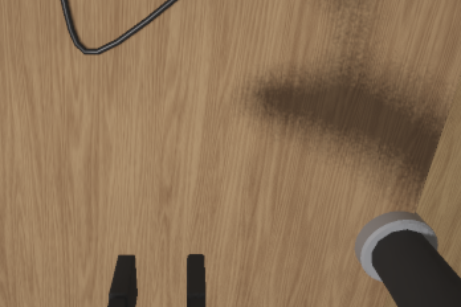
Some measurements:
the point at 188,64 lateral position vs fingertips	right: 0.8 centimeters
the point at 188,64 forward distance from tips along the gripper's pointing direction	28.5 centimeters
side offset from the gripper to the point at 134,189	left: 5.3 centimeters
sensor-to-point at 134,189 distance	45.1 centimeters
